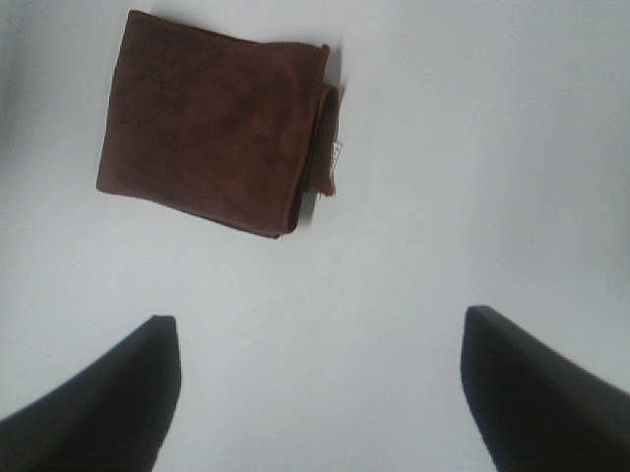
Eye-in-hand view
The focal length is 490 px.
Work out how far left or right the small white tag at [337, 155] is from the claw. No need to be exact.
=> 2 cm to the right
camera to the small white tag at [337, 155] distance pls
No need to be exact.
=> 34 cm
